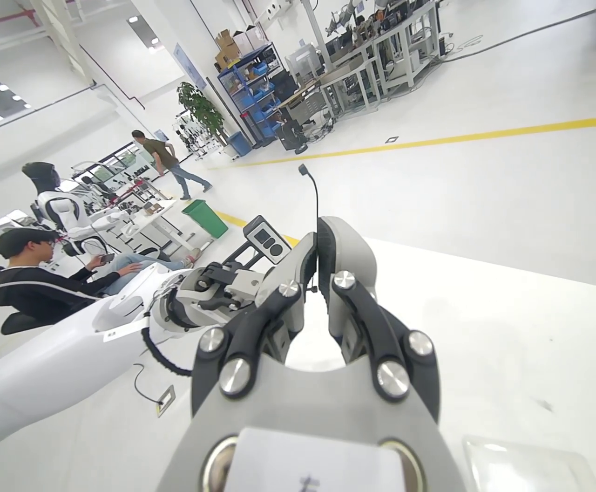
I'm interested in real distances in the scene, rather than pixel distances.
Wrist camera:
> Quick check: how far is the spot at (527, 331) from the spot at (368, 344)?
Approximately 0.37 metres
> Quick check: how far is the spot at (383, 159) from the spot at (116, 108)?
Approximately 6.52 metres
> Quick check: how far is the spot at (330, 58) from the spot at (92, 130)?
Approximately 5.55 metres
